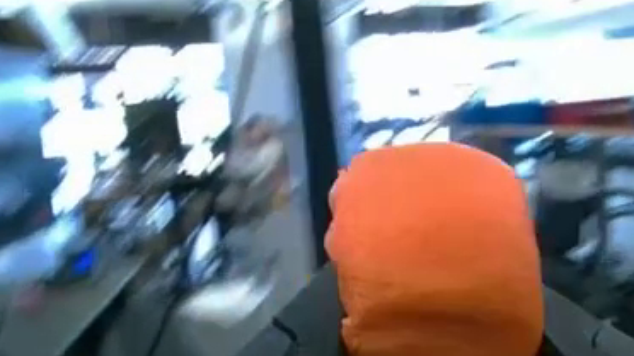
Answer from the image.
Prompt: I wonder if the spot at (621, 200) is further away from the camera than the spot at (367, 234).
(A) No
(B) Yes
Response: (B)

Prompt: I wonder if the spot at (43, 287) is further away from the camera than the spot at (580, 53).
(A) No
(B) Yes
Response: (A)

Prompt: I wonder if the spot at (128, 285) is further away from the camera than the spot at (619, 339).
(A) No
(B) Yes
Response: (B)

